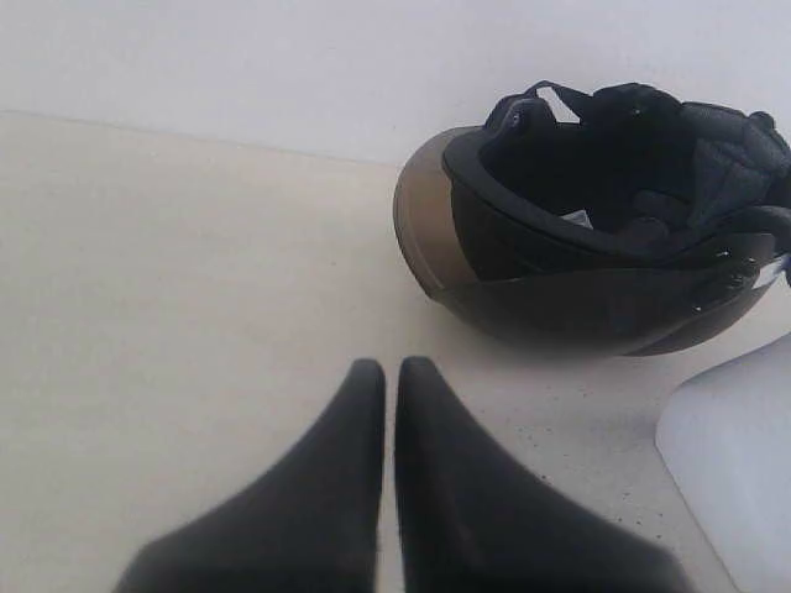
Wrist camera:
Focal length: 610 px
<question>Suppose the picture is rotated 360 degrees. Which side of the gripper would the black helmet located at 593,272 then be on, right or left?</question>
<answer>Right.</answer>
<question>If the black helmet located at 593,272 is dragged toward the smoky visor located at 434,227, which side of the black helmet located at 593,272 leads, right or left?</question>
<answer>Left.</answer>
